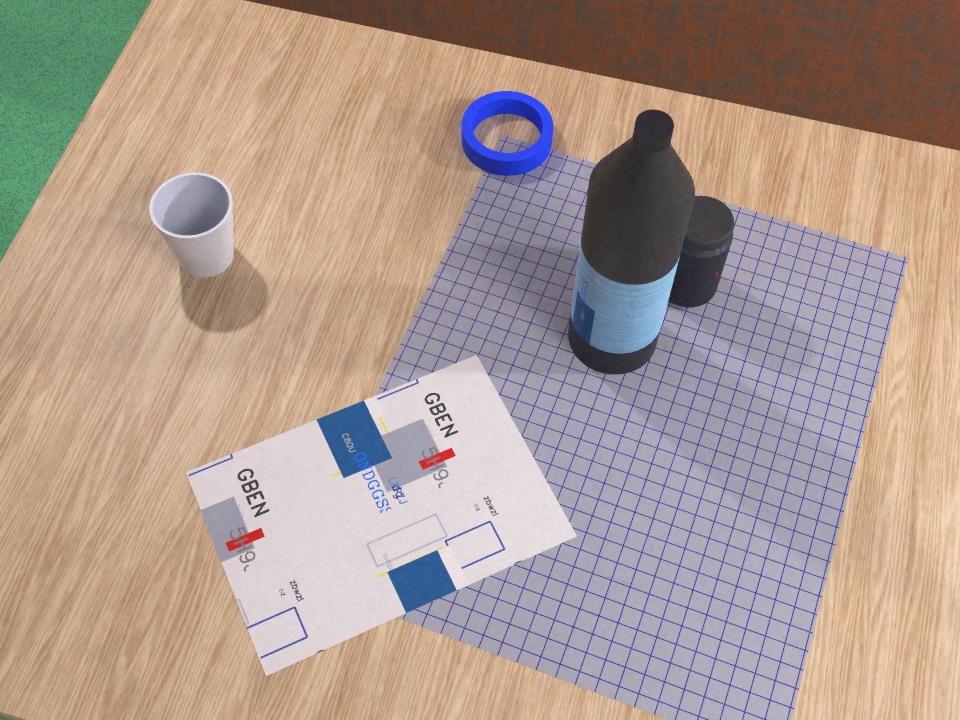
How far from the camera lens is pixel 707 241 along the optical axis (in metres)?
1.15

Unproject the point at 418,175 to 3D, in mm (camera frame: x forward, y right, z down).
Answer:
(1326, -66, -197)

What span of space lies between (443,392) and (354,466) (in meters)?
0.11

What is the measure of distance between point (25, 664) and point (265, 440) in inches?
11.10

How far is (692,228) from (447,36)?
0.68 meters

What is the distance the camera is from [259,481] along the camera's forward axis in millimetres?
1141

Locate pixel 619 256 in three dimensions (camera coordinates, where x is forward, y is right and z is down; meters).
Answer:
(1.040, 0.117, -0.087)

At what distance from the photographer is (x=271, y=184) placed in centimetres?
131.8

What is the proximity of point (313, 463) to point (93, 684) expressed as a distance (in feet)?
0.88

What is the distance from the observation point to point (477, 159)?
1322 mm

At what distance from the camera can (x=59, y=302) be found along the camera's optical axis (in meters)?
1.24

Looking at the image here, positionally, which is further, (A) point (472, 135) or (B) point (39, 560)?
(A) point (472, 135)

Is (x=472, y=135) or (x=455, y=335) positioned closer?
(x=455, y=335)

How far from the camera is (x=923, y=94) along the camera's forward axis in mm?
1567

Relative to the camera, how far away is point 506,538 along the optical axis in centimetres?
111.5

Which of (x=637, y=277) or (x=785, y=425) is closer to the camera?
(x=637, y=277)

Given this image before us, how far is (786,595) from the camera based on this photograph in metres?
1.09
